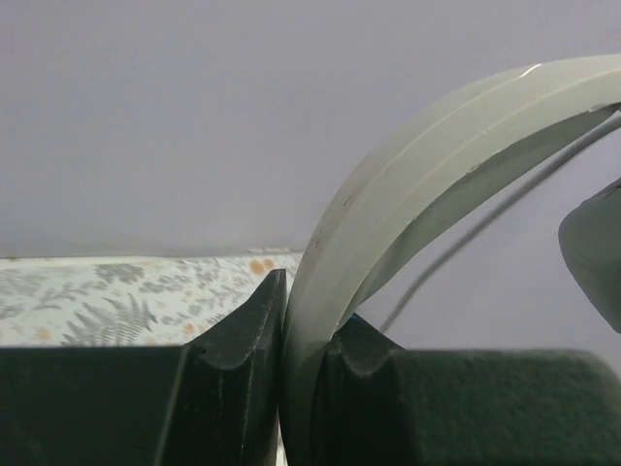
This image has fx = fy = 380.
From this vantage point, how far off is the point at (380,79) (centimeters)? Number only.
58.1
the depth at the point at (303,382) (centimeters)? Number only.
8.9
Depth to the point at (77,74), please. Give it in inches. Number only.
15.1
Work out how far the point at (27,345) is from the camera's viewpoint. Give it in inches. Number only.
20.6
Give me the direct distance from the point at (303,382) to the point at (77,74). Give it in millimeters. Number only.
423
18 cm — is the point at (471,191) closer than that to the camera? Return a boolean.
true
